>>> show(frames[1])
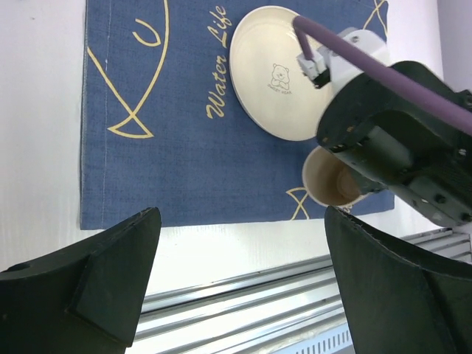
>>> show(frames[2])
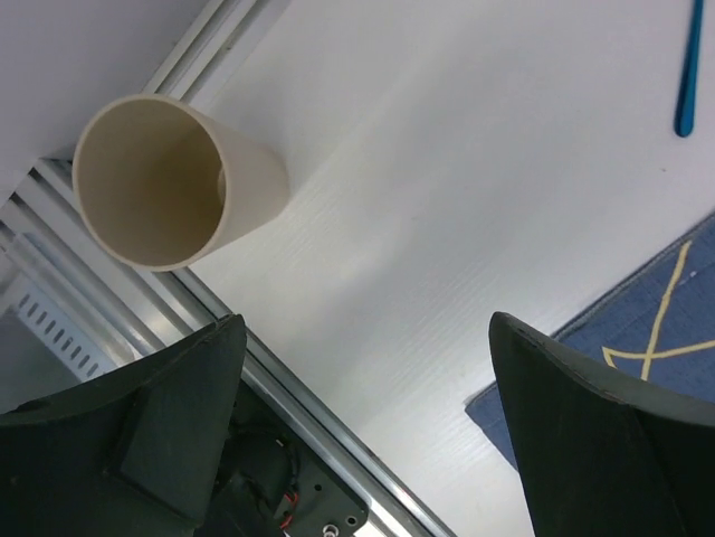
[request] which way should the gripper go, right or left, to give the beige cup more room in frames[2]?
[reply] right
